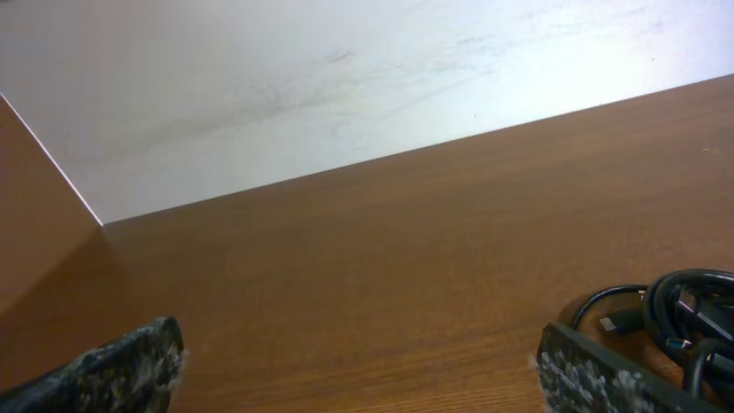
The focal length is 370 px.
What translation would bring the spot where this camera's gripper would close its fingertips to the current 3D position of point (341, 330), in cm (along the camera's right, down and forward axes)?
(-2.3, 7.6, 23.4)

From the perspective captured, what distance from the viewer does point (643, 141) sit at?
462mm

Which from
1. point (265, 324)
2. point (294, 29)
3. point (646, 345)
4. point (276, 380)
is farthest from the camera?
point (294, 29)

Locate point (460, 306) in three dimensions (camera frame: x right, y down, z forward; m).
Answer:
(0.079, 0.085, 0.317)

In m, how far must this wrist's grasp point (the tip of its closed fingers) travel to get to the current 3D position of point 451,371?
0.204

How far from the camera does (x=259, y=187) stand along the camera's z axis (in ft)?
2.144

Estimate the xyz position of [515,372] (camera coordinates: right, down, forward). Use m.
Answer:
(0.103, 0.115, 0.257)

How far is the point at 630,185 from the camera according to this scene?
396 mm

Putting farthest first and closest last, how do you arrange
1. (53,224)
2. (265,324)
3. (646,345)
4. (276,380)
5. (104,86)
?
(53,224) > (104,86) > (265,324) > (276,380) > (646,345)

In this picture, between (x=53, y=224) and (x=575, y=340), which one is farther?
(x=53, y=224)

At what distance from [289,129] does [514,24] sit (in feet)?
1.218

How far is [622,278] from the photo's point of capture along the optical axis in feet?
0.983

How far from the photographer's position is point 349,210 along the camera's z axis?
506 mm

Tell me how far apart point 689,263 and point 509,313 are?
0.489ft

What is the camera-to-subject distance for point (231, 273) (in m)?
0.450

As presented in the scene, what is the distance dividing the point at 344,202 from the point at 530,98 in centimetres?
33.5

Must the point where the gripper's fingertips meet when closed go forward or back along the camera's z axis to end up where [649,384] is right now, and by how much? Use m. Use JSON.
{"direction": "back", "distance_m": 0.031}

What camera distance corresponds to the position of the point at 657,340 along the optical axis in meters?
0.210

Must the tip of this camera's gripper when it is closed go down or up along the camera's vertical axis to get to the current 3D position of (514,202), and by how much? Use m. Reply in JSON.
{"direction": "up", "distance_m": 0.039}

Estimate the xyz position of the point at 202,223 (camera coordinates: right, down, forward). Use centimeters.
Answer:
(-26.3, 2.5, 59.0)

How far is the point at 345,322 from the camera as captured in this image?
1.101 ft

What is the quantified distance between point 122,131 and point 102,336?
35.5 centimetres

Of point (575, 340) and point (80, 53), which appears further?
point (80, 53)

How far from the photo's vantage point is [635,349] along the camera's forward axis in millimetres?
247

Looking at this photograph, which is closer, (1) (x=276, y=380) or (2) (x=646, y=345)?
(2) (x=646, y=345)

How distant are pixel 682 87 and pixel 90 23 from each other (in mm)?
886

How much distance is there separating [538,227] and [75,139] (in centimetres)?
72.2
